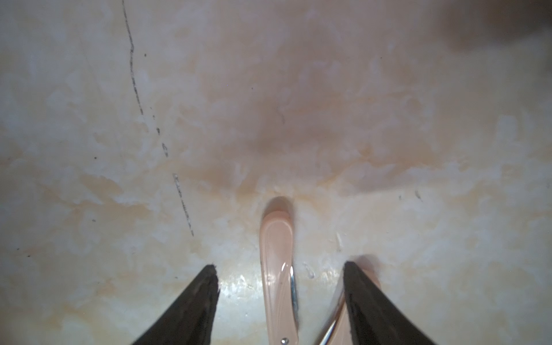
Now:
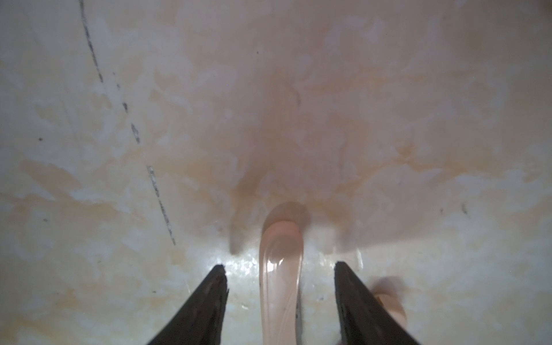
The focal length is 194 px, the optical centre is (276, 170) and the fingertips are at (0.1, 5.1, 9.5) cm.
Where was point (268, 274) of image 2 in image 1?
[267, 257]
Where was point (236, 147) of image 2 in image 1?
[239, 156]
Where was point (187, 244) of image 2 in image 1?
[202, 235]
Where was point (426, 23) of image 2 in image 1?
[369, 62]
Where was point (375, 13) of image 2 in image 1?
[332, 57]
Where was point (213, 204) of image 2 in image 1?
[223, 201]
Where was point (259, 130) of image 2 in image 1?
[256, 143]
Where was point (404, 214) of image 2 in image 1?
[371, 201]
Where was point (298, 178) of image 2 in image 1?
[286, 177]
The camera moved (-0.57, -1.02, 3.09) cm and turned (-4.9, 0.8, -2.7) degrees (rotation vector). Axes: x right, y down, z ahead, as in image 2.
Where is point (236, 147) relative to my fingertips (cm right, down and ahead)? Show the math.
Same point in image 1: (239, 156)
Lens distortion: small
Without the rotation = (239, 156) rotated by (4.9, -0.8, 2.7) degrees = (237, 137)
Parallax in y = 137 - 147 = -10 px
Pixels from centre = 137 - 170 = -33 px
Depth = (focal length × move down - pixels from centre × move ahead) / parallax = (194 × (-1.02) - (-33) × 3.09) / (-10) = (-197.88 - (-101.97)) / (-10) = -95.91 / (-10) = 9.6 cm
Right of the camera = (x - centre x) × depth / focal length = (236 - 276) × 9.6 / 194 = -2.0 cm
Down from the camera = (y - centre y) × depth / focal length = (147 - 170) × 9.6 / 194 = -1.1 cm
Offset = (right, down, depth) - fingertips = (-2.0, -1.1, 9.6) - (0.1, 5.1, 9.5) = (-2.1, -6.2, 0.1) cm
Between the fingers? no
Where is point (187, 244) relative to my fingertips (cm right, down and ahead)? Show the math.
Same point in image 1: (202, 235)
Lens distortion: small
Without the rotation = (202, 235) rotated by (4.9, -0.8, 2.7) degrees = (198, 214)
Parallax in y = 214 - 244 = -30 px
Pixels from centre = 214 - 170 = 44 px
Depth = (focal length × move down - pixels from centre × move ahead) / parallax = (194 × (-1.02) - 44 × 3.09) / (-30) = (-197.88 - 135.96) / (-30) = -333.84 / (-30) = 11.1 cm
Right of the camera ≈ -5.1 cm
Down from the camera ≈ 4.0 cm
Offset = (right, down, depth) - fingertips = (-5.1, 4.0, 11.1) - (0.1, 5.1, 9.5) = (-5.2, -1.1, 1.6) cm
Between the fingers? no
